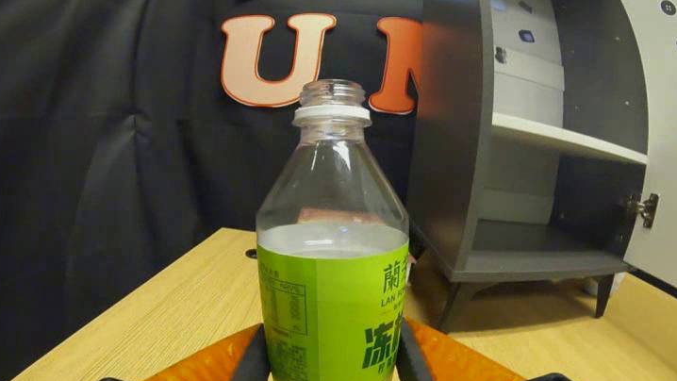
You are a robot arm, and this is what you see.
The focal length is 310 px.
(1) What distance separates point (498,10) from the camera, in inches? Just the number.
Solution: 20.8
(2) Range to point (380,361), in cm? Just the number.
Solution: 10.4
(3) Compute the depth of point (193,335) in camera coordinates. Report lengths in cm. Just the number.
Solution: 31.3
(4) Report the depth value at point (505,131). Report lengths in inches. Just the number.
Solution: 12.7
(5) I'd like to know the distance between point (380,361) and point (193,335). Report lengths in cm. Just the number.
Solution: 32.0
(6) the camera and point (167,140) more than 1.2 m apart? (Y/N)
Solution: N
